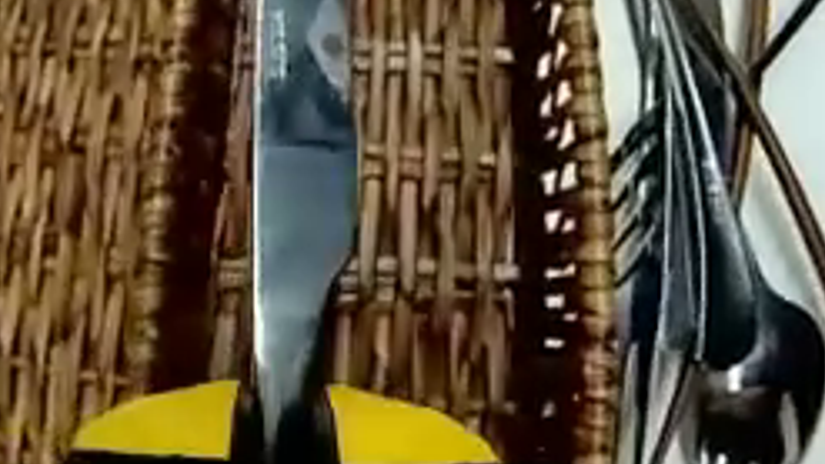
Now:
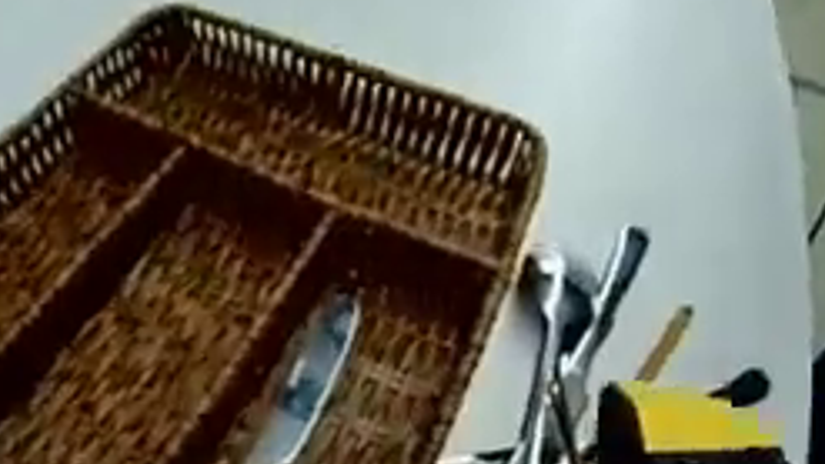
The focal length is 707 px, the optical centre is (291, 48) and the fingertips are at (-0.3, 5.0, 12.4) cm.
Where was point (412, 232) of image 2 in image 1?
out of view
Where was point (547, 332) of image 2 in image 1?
out of view
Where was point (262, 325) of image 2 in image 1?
[180, 54]
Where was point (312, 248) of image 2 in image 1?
out of view
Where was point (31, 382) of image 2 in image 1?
out of view
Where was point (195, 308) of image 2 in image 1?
[60, 77]
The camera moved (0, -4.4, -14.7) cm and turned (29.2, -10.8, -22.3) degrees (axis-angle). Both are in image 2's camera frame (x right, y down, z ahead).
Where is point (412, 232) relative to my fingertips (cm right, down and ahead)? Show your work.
In image 1: out of view, so can't triangulate
Estimated depth ≈ 31.2 cm
Right of the camera ≈ 5.5 cm
Down from the camera ≈ 8.4 cm
From the fingertips = (right, down, depth) − fingertips = (5.5, 8.4, 31.2) − (-0.3, 5.0, 12.4) = (5.8, 3.4, 18.8) cm
Is that point where the fingertips would close? no
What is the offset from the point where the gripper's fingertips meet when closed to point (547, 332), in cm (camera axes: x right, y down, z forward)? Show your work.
In image 1: out of view, so can't triangulate
Estimated depth ≈ 30.8 cm
Right of the camera ≈ 12.4 cm
Down from the camera ≈ 13.8 cm
From the fingertips = (right, down, depth) − fingertips = (12.4, 13.8, 30.8) − (-0.3, 5.0, 12.4) = (12.7, 8.8, 18.4) cm
Is that point where the fingertips would close? no
